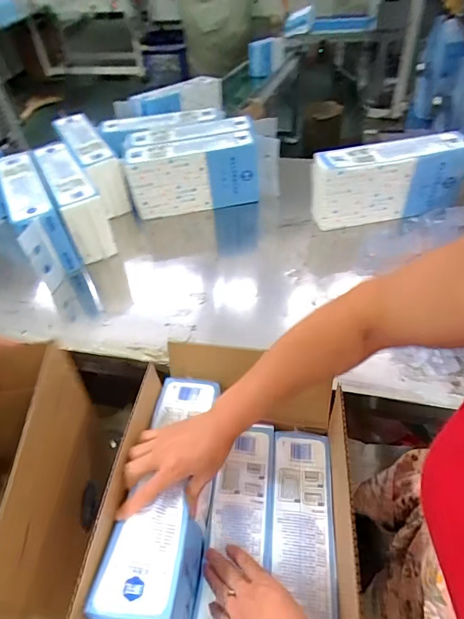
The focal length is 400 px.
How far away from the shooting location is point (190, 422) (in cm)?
51.5

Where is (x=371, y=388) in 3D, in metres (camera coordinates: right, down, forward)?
(0.229, 0.129, 0.653)

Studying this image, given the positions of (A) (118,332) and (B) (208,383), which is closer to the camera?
(B) (208,383)

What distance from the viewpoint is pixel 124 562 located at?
421mm

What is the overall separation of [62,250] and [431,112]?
8.094 ft

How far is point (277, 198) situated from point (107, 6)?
183.8 centimetres

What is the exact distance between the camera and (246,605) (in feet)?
1.41

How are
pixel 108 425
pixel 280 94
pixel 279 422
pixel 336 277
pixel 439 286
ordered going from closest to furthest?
pixel 439 286
pixel 279 422
pixel 336 277
pixel 108 425
pixel 280 94

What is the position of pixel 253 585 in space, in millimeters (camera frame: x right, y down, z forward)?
(24, 307, 444)

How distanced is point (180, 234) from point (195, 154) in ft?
0.69

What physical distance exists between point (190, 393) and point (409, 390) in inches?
13.93

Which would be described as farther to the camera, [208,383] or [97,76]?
[97,76]

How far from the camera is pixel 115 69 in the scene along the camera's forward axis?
2193 millimetres

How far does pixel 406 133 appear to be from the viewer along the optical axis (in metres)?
2.47

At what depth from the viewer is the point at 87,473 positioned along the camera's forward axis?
713 mm

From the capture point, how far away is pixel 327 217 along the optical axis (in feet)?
3.05

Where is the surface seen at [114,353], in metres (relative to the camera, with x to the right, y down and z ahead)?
(-0.211, 0.079, 0.718)

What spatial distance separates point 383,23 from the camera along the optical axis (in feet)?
7.05

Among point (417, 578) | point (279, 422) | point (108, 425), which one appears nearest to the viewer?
point (417, 578)

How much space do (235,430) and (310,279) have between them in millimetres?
450

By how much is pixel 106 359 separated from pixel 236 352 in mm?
292

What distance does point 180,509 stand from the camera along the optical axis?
0.47 meters

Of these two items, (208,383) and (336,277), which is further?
(336,277)
